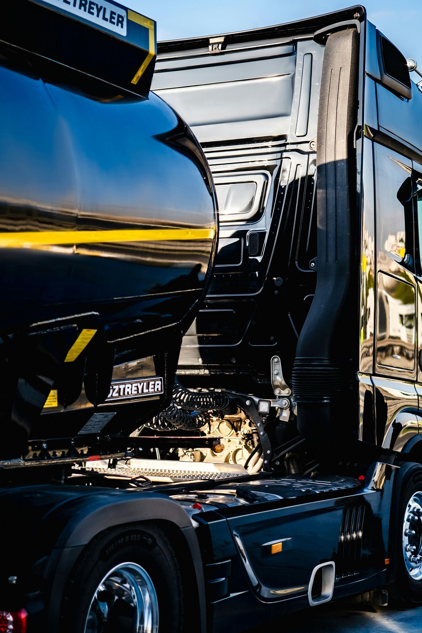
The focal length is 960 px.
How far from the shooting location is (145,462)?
6.00m

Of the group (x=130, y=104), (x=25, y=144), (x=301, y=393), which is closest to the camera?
(x=25, y=144)

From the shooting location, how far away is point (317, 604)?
518cm

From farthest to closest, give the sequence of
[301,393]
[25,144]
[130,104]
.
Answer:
[301,393] > [130,104] > [25,144]

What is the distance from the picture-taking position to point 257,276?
6.20m

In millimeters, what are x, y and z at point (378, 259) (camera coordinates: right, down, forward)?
(1063, -364, 6065)

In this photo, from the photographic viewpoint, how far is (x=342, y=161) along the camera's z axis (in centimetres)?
594

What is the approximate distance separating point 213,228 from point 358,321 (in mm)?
1382

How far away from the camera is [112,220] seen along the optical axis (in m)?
4.07

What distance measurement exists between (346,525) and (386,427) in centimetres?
79

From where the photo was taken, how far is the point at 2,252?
3.51m

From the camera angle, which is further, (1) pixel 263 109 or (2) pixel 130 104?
(1) pixel 263 109

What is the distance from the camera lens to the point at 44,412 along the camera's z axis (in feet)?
13.7

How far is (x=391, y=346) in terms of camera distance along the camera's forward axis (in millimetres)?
6220

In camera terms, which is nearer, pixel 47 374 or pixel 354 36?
pixel 47 374

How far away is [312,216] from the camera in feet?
20.0

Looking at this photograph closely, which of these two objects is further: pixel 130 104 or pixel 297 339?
pixel 297 339

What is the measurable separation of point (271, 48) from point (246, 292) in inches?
66.1

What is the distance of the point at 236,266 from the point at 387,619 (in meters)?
2.41

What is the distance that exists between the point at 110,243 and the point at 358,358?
2.23 m

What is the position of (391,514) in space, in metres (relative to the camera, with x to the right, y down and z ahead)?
(1.14, 1.24, 6.04)

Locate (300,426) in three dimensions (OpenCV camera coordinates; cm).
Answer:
(54, 67, 582)

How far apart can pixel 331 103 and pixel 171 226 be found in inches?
79.0
